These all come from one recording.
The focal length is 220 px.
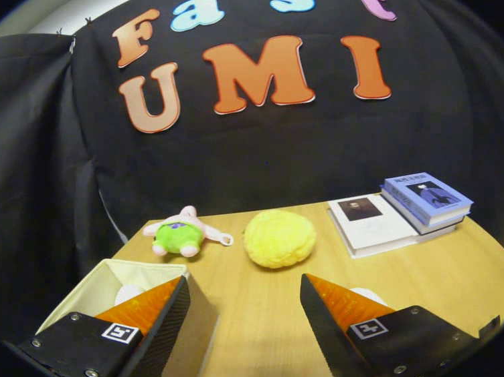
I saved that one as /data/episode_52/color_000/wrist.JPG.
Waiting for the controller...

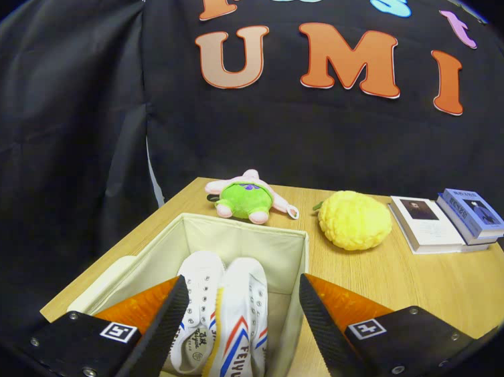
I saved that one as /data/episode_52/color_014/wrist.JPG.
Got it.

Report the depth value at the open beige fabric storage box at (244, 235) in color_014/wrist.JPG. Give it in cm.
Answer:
29.4 cm
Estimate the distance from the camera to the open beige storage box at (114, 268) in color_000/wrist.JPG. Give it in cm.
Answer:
32.9 cm
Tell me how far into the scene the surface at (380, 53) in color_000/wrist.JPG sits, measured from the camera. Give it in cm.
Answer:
55.9 cm
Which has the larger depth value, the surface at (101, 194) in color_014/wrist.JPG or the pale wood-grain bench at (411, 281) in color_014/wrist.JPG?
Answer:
The surface at (101, 194) in color_014/wrist.JPG
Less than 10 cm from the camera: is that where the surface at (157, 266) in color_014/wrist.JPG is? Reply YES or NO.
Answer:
NO
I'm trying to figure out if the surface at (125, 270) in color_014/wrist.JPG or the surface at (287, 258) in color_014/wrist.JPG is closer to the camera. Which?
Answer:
The surface at (125, 270) in color_014/wrist.JPG
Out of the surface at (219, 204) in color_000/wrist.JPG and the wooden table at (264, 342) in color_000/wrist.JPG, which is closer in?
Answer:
The wooden table at (264, 342) in color_000/wrist.JPG
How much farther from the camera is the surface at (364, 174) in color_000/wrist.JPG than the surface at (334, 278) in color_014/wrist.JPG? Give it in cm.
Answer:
39.0 cm
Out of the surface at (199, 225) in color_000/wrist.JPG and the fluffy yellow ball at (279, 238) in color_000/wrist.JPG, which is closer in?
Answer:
The fluffy yellow ball at (279, 238) in color_000/wrist.JPG
